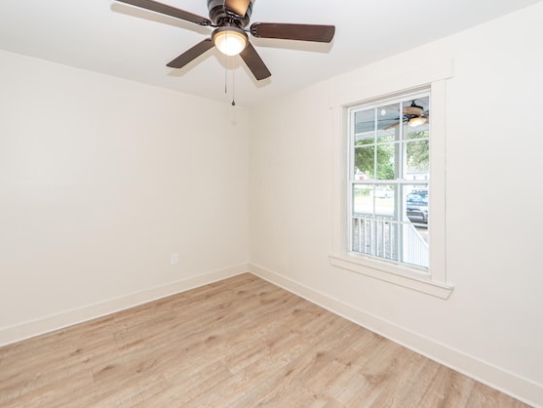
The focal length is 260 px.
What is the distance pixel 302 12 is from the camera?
5.64ft

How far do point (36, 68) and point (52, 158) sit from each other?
0.80 m

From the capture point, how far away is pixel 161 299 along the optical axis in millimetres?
3105

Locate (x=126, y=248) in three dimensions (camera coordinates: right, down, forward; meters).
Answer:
(-1.62, 0.50, 2.90)

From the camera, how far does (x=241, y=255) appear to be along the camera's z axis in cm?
393

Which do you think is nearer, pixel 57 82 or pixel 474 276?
pixel 474 276

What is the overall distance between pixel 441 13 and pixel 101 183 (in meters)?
3.23

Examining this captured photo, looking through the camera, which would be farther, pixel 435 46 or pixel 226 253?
pixel 226 253

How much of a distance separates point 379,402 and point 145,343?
6.22ft

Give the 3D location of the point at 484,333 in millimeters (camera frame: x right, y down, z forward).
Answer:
(1504, 915, 1830)

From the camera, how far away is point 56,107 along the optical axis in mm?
2448

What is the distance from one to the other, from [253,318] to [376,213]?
1648 millimetres

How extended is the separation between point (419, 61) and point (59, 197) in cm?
343

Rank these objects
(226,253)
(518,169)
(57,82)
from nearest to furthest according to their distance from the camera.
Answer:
(518,169)
(57,82)
(226,253)

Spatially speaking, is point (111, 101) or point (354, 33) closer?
point (354, 33)

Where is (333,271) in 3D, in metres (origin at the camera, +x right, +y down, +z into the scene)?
(0.68, 0.74, 2.82)

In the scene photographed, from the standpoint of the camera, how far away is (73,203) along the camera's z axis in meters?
2.56

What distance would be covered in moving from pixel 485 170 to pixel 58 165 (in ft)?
11.8

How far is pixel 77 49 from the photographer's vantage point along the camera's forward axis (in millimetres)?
2192

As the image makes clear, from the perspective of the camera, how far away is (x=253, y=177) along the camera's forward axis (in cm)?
387

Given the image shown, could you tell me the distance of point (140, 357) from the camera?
208 centimetres

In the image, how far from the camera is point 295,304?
9.74 feet

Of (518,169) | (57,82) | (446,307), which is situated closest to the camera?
(518,169)
